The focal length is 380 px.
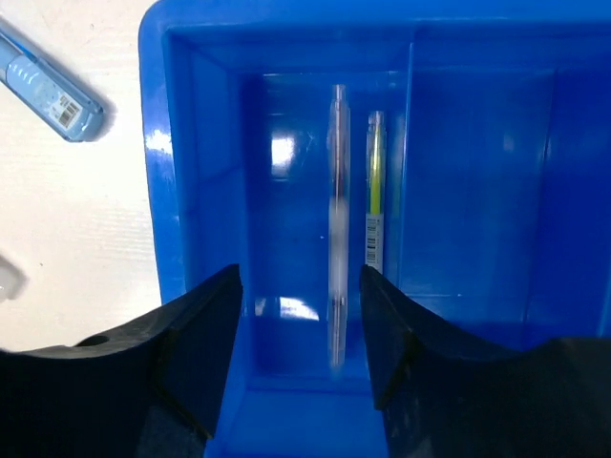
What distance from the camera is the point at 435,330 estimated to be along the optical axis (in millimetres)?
83

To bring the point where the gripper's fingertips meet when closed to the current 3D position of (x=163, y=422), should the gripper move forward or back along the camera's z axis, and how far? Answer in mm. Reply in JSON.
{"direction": "back", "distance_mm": 72}

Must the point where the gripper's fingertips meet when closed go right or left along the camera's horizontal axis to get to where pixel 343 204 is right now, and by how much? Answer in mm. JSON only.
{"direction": "right", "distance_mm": 22}

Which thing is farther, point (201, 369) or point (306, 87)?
point (306, 87)

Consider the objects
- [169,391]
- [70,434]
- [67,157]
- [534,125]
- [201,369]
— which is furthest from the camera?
[67,157]

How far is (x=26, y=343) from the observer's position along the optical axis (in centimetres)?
24.4

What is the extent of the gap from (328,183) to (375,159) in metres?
0.028

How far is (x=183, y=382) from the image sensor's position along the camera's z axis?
88mm

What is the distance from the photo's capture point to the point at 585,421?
3.0cm

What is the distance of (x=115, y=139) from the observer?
21.0 centimetres

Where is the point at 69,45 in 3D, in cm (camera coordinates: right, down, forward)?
(-13.2, -9.8, 20.0)

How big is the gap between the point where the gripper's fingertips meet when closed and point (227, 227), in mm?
50

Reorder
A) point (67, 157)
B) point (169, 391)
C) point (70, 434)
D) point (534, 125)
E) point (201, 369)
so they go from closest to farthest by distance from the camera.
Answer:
point (70, 434)
point (169, 391)
point (201, 369)
point (534, 125)
point (67, 157)

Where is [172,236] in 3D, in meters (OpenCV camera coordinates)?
(-0.051, 0.004, 0.134)

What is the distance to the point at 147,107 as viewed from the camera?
0.123m

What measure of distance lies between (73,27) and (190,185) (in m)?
0.138

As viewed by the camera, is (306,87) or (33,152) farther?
(33,152)

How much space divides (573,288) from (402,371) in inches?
5.59

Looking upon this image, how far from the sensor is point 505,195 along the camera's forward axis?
0.198m

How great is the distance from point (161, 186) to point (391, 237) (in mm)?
124

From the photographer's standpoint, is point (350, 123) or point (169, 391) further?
point (350, 123)

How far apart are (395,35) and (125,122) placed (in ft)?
0.512

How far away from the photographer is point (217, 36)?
0.407ft

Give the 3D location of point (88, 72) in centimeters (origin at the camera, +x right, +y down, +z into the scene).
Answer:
(-12.4, -8.5, 20.3)

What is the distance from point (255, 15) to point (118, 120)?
0.130m

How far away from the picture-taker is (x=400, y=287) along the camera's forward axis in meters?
0.213

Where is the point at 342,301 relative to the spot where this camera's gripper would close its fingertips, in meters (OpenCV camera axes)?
(0.022, 0.024, 0.070)
